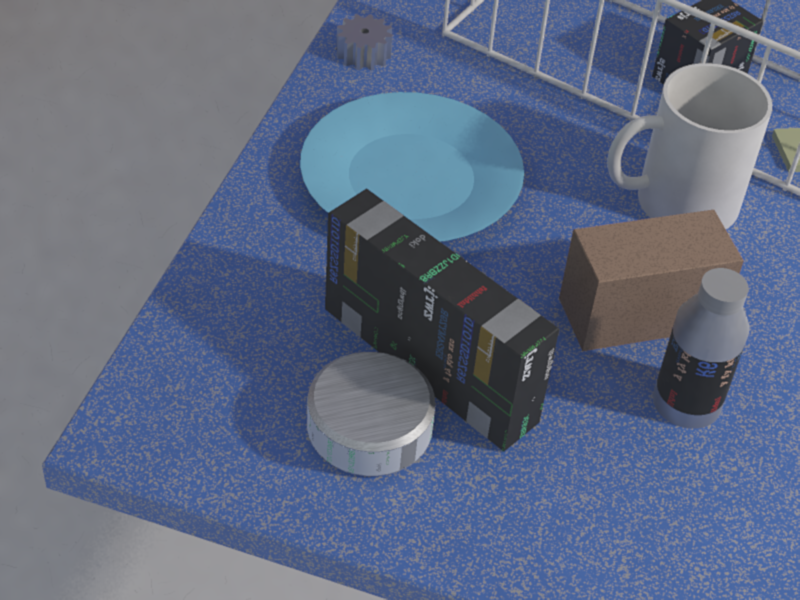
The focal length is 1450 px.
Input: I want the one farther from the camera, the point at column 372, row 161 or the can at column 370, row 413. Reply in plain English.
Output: Of the point at column 372, row 161 and the can at column 370, row 413, the more remote from the camera is the point at column 372, row 161.
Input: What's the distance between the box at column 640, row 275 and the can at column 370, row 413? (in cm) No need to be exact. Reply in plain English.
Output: A string stretched from the box at column 640, row 275 to the can at column 370, row 413 would measure 21 centimeters.
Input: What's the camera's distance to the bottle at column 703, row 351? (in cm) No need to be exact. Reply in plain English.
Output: From the lens, the bottle at column 703, row 351 is about 94 centimeters away.
